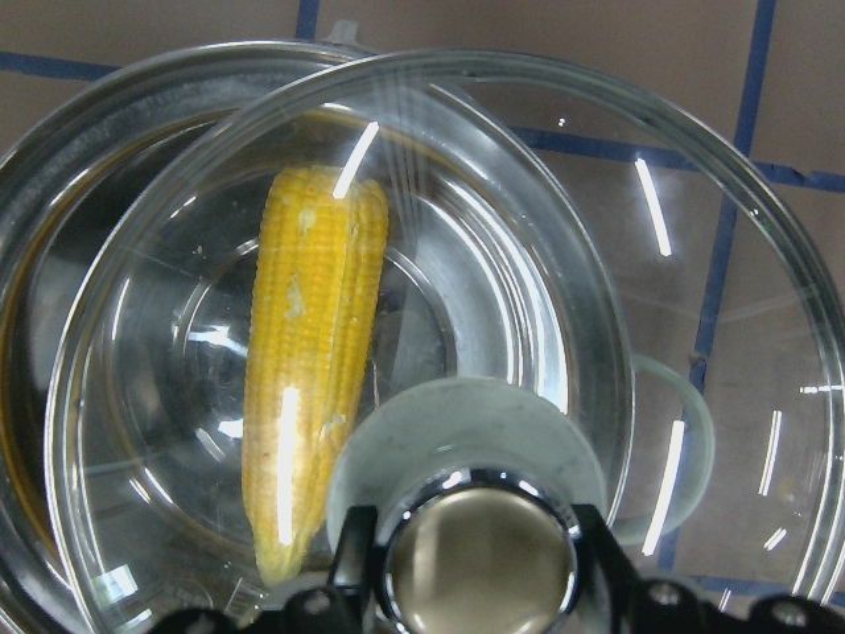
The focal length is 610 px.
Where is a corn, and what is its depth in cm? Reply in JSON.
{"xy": [321, 243], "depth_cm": 23.5}
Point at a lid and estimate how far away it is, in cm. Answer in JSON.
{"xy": [568, 214], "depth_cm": 23.1}
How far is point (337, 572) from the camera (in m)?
0.123
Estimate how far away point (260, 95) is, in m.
0.198
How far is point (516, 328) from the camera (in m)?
0.272
